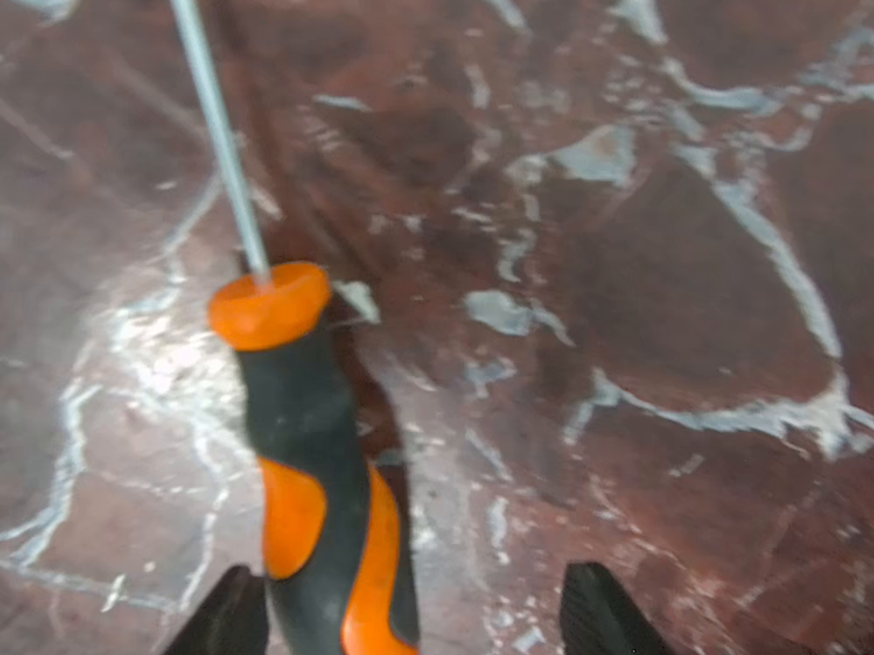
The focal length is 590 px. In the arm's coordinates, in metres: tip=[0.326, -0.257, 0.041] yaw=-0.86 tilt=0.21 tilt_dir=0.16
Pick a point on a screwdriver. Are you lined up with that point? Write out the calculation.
Screwdriver: pixel (336, 560)
Where the gripper would land: (410, 564)
Offset right in the image ≈ -0.012 m
Offset up in the image ≈ 0.004 m
Image right, in the arm's axes = (cos(yaw), sin(yaw)) = (cos(-0.86), sin(-0.86)) = (0.652, -0.758)
Image up, in the arm's axes = (-sin(yaw), cos(yaw)) = (0.758, 0.652)
Move = offset right * image right + offset up * image up = -0.012 * (0.652, -0.758) + 0.004 * (0.758, 0.652) = (-0.005, 0.012) m
Goal = tip + move = (0.326, -0.257) + (-0.005, 0.012) = (0.321, -0.245) m
Length of the move = sqrt((-0.005)^2 + 0.012^2) = 0.013 m
Lined up (within 0.02 m)? 0.013 < 0.02, so yes
